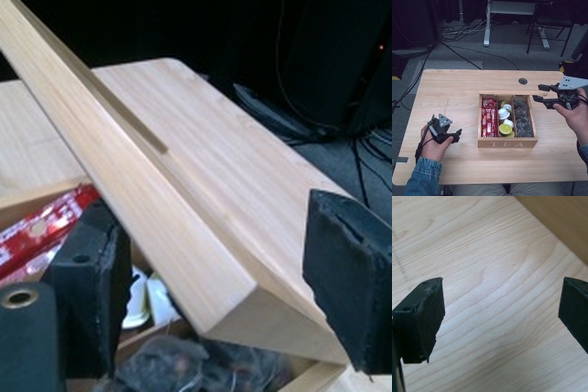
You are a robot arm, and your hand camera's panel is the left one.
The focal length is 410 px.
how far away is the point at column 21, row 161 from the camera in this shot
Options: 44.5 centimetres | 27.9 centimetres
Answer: 44.5 centimetres
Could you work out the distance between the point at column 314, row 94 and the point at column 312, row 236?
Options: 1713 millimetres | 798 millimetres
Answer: 1713 millimetres
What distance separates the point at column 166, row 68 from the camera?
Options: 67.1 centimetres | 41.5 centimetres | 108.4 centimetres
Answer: 67.1 centimetres
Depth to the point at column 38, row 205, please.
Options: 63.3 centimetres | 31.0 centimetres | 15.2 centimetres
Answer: 31.0 centimetres
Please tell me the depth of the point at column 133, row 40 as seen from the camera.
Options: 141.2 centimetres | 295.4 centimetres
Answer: 141.2 centimetres
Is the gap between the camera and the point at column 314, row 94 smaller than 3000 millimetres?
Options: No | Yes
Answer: Yes
